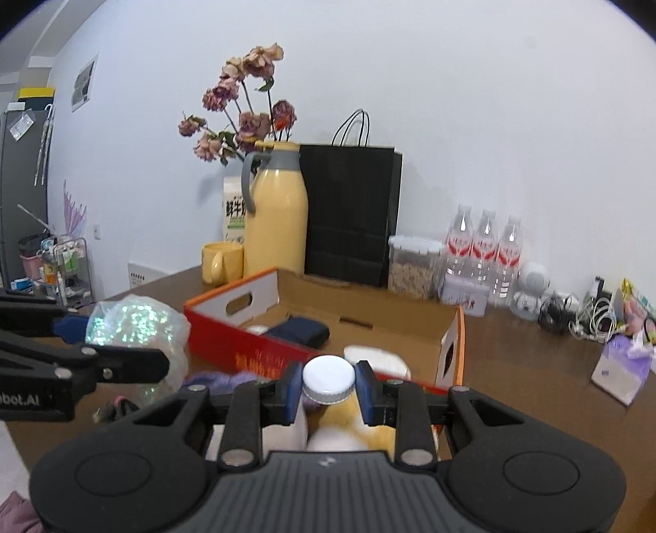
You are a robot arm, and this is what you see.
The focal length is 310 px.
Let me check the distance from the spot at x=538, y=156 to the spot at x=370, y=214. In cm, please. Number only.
45.8
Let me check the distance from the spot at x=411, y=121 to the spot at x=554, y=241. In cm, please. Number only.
46.7
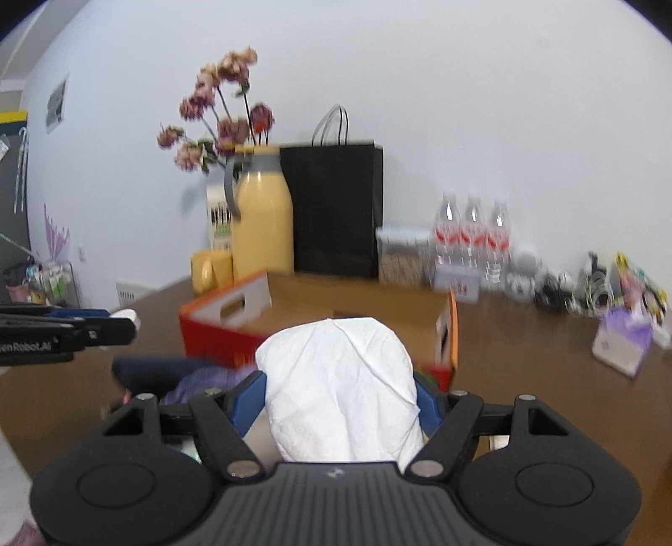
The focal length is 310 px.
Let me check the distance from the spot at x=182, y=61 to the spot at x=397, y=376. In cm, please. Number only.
126.7
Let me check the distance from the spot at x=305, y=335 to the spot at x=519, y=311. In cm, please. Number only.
59.7
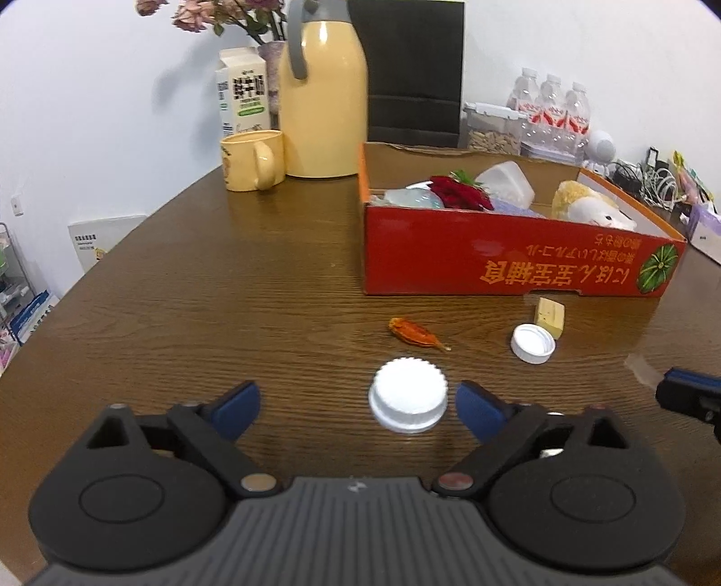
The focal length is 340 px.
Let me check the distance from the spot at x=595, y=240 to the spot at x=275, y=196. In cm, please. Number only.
38.0
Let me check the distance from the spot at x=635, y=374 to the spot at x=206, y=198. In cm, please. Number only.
53.5
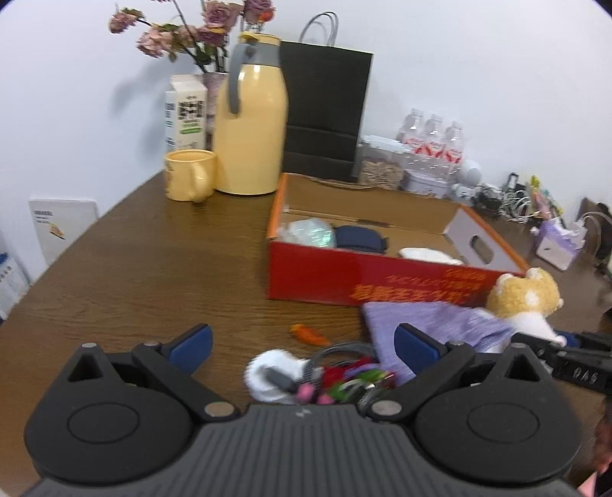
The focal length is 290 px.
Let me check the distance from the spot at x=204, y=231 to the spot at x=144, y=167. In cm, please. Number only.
52.8
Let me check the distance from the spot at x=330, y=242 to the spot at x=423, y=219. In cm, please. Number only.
26.5
